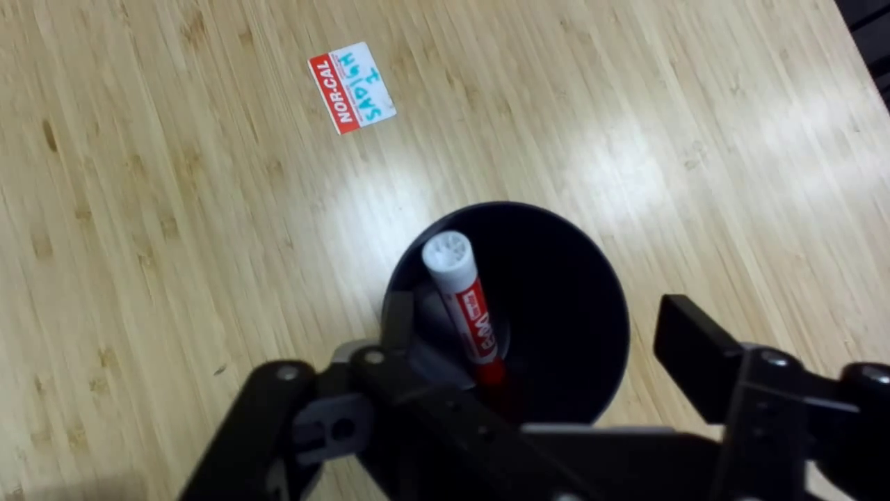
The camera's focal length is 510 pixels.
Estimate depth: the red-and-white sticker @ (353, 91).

30.4 cm

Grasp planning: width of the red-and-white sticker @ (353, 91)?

3.7 cm

